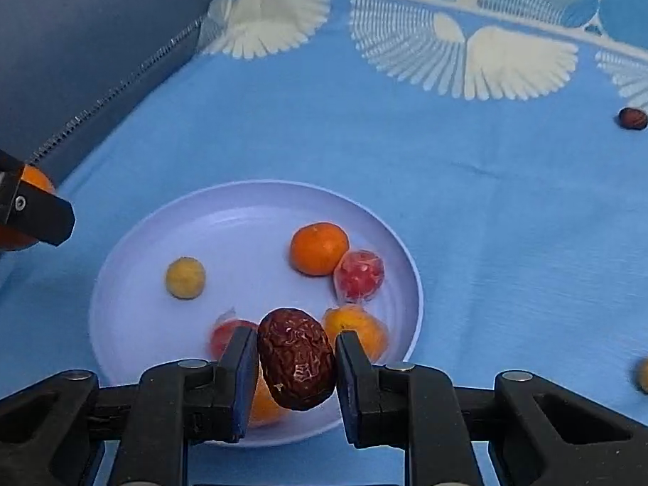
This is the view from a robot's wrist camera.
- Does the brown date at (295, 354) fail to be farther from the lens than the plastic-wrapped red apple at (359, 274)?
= yes
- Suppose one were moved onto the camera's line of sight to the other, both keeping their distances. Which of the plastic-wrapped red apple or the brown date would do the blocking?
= the brown date
